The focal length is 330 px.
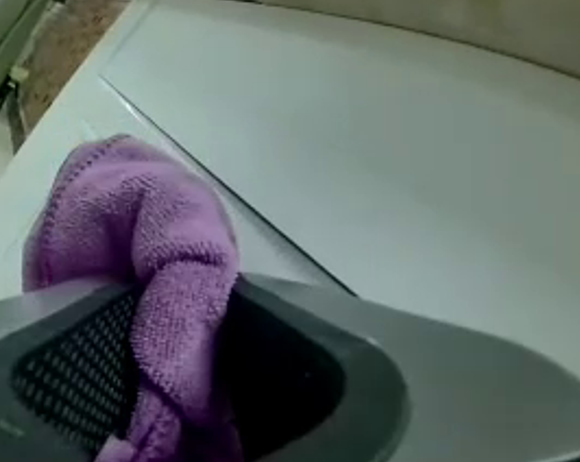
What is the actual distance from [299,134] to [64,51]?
6.744ft

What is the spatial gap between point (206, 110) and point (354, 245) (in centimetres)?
9.2

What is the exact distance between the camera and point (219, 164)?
135mm

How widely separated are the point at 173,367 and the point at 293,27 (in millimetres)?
144

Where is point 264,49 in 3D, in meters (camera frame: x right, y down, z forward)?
(-0.008, -0.084, 0.140)

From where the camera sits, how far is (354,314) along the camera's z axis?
0.092 meters

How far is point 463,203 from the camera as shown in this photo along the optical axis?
3.82 inches

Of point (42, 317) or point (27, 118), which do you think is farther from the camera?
point (27, 118)

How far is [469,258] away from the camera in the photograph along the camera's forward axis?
0.094 metres

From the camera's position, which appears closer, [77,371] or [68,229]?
[77,371]

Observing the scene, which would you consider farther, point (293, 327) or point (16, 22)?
point (16, 22)

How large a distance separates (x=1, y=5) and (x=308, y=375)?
2.033 metres

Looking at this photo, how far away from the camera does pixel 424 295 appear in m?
0.097

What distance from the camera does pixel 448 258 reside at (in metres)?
0.096

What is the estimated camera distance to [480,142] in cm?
9.7

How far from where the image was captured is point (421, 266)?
0.323ft

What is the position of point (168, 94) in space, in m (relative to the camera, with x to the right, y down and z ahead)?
(-0.064, -0.073, 0.161)

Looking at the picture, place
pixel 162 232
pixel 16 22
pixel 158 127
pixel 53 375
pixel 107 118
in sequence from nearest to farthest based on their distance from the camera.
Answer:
pixel 53 375 → pixel 162 232 → pixel 158 127 → pixel 107 118 → pixel 16 22

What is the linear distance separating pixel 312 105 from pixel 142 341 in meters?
0.100

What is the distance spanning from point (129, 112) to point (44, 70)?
6.741 ft

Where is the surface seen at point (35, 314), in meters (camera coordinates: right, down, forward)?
(-0.059, 0.025, 0.068)

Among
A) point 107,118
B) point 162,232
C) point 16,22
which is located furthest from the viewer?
point 16,22

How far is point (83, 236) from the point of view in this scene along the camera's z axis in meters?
0.097
